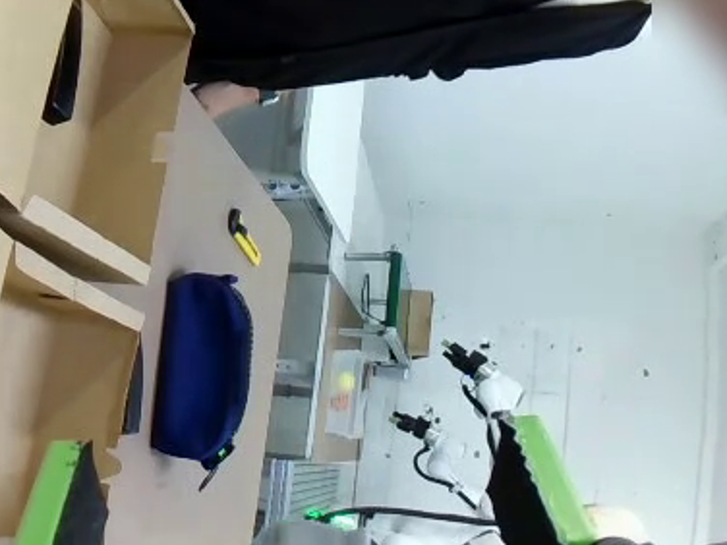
deeper of the spot at <18, 366> and the spot at <639, 416> ... The spot at <639, 416>.
more remote of the yellow knife at <246, 234> and the spot at <600, 414> ... The spot at <600, 414>.
sensor-to-spot at <486, 315> distance ... 4.1 m.
the spot at <695, 412> depth from viewpoint ... 3.7 m.
the spot at <654, 84> vs the spot at <171, 516> nearer ... The spot at <171, 516>.
